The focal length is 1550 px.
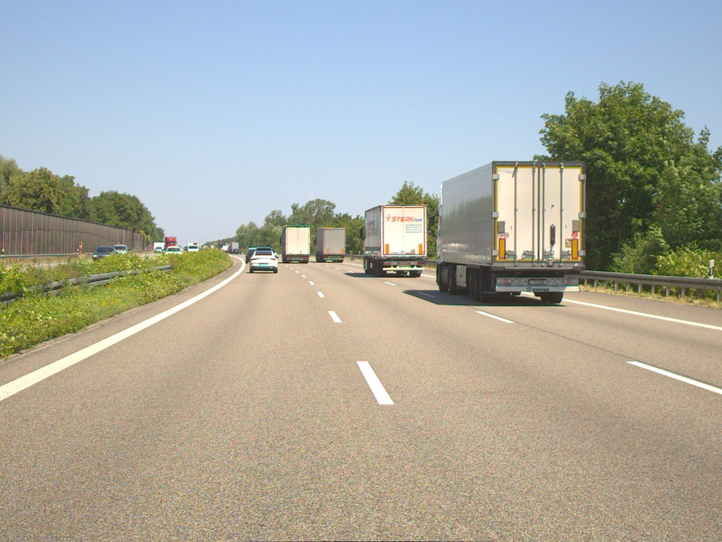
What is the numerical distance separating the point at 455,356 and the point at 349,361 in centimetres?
192

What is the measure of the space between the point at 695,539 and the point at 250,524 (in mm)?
2410

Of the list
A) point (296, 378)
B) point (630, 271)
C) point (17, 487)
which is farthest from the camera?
point (630, 271)

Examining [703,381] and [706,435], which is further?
[703,381]

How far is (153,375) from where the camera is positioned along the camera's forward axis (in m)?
18.4

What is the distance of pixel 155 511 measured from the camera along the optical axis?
8910 millimetres

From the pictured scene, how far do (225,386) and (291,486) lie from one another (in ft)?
23.5

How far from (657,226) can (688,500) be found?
210 feet

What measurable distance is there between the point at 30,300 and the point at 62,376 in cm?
1149

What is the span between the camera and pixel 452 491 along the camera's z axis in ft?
31.9

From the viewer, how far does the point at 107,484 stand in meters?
9.98

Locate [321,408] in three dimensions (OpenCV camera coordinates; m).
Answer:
(-0.38, 1.30, 14.78)

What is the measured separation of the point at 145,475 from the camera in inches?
406

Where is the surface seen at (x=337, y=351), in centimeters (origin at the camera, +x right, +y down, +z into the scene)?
(-35, 118, 2284)

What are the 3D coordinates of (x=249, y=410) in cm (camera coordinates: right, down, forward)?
(-105, 131, 1461)

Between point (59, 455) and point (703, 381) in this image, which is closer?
point (59, 455)

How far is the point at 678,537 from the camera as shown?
8258 mm

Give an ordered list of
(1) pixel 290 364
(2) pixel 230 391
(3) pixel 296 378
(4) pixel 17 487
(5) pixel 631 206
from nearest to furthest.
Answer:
(4) pixel 17 487
(2) pixel 230 391
(3) pixel 296 378
(1) pixel 290 364
(5) pixel 631 206

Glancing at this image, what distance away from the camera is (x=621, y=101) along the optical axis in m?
70.5

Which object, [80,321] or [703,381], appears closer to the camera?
[703,381]

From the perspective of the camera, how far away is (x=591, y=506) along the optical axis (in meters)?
9.24

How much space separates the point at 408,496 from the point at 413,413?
4760 millimetres

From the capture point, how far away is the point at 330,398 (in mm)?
15658
